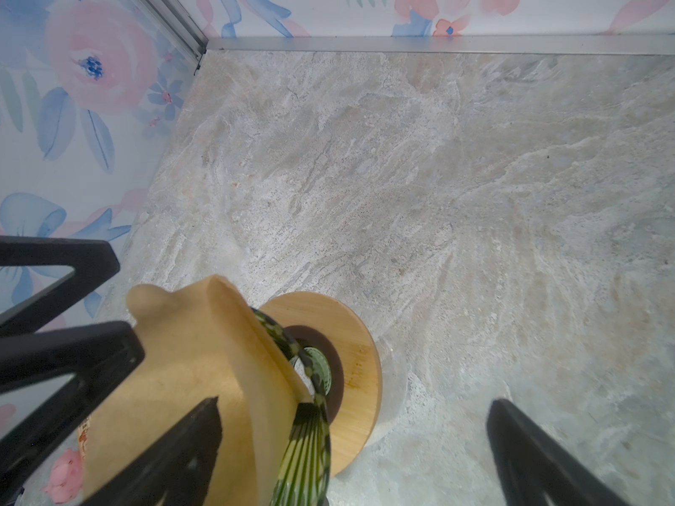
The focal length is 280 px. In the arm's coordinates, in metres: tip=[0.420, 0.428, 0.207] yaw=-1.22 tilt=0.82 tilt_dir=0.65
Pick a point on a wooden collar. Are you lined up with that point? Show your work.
Wooden collar: pixel (357, 350)
Where the gripper would land, going straight down: (411, 370)
Error right in the picture ≈ -0.017 m
Error up in the picture ≈ 0.018 m
Picture right, in the arm's axes = (cos(yaw), sin(yaw)) = (cos(-1.22), sin(-1.22)) = (0.344, -0.939)
Picture up, in the arm's axes = (-sin(yaw), cos(yaw)) = (0.939, 0.344)
Move = error right * picture right + error up * picture up = -0.017 * (0.344, -0.939) + 0.018 * (0.939, 0.344) = (0.011, 0.022) m
Target = tip + move = (0.420, 0.428) + (0.011, 0.022) = (0.431, 0.450) m
Length of the move = sqrt(0.011^2 + 0.022^2) = 0.025 m
Lined up (within 0.02 m)? 0.025 >= 0.02, so no
